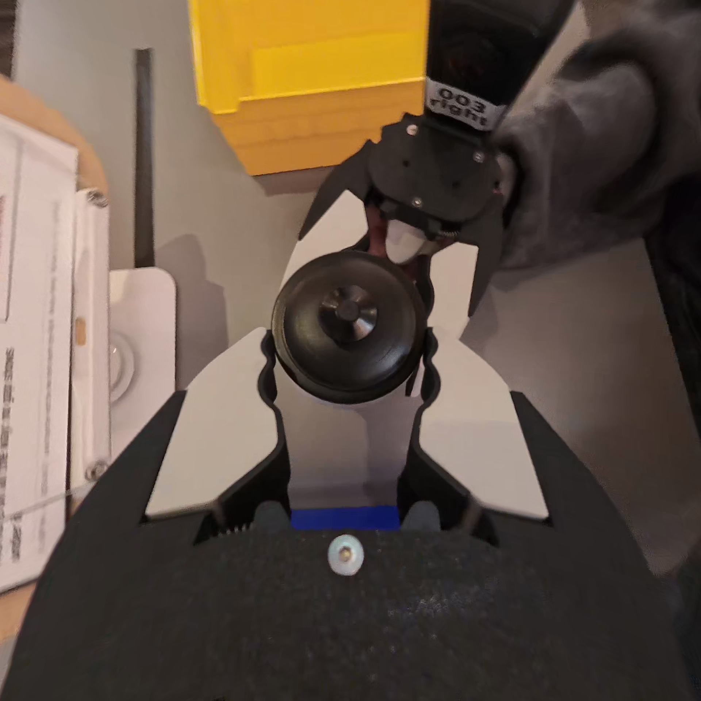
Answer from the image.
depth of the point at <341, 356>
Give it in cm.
11.0cm

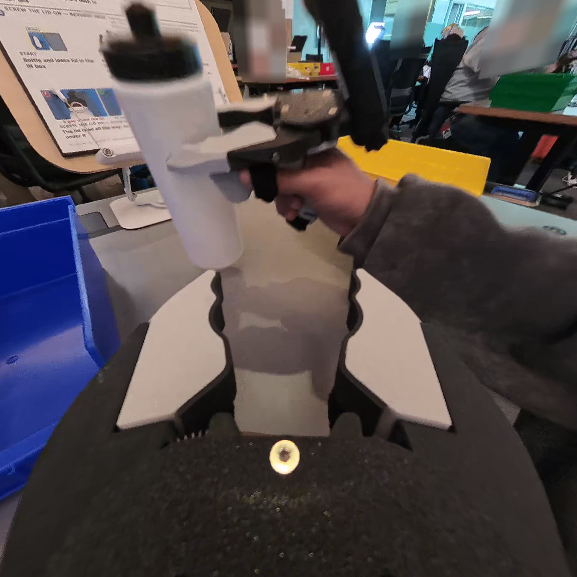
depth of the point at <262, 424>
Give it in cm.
20.6cm

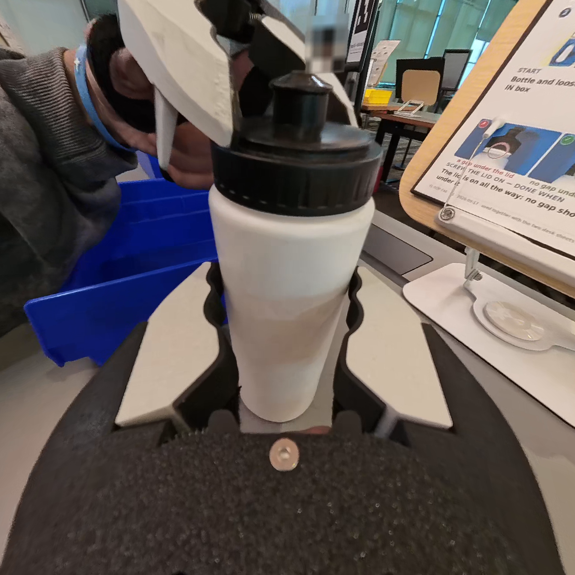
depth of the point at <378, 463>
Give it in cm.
4.8cm

